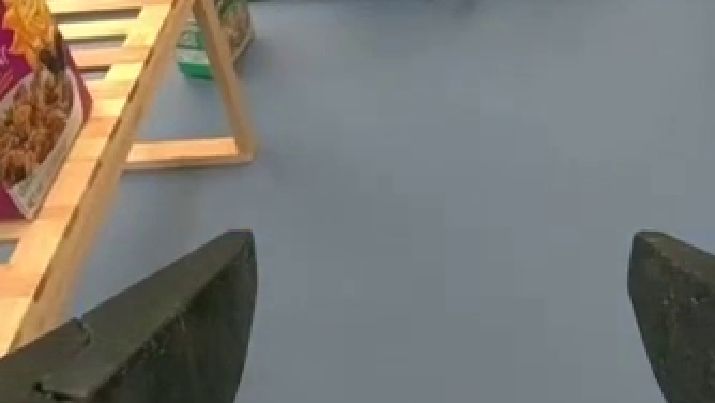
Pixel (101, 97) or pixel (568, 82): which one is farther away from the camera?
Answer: Looks like pixel (568, 82).
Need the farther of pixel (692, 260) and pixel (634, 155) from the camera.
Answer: Pixel (634, 155), it's more distant.
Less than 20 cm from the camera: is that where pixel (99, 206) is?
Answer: no
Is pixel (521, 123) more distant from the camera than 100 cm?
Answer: no
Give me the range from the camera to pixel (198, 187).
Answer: Maybe 51.6 cm.
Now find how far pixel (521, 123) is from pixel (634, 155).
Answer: Estimated: 8.5 cm.
